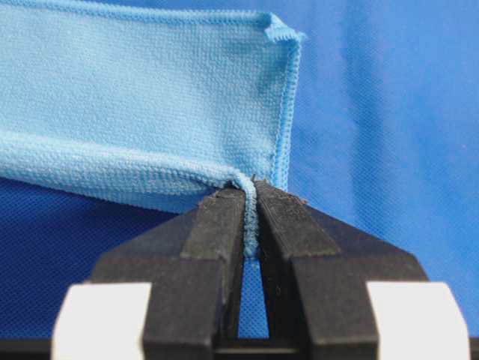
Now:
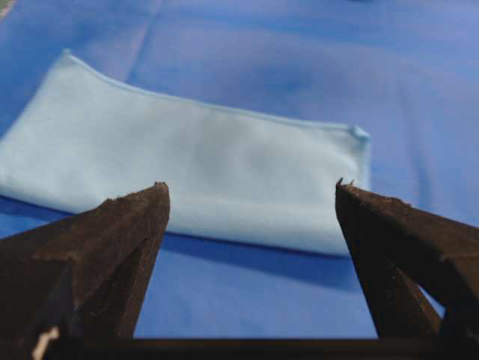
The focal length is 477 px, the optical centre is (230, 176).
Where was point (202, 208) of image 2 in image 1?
out of view
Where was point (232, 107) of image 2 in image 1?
out of view
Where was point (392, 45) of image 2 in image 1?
out of view
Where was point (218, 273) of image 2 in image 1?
out of view
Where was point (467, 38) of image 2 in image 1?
out of view
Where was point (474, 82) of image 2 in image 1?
out of view
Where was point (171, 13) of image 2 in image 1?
out of view
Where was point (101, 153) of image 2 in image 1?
out of view
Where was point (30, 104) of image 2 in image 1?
out of view
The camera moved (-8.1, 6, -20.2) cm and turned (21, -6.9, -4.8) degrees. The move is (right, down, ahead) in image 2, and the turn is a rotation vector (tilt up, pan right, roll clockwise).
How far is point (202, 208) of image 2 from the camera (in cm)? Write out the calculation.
In image 1: out of view, so can't triangulate
Depth by eye: about 35.3 cm
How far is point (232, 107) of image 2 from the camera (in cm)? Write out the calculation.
In image 1: out of view, so can't triangulate
Depth by eye: about 46.0 cm
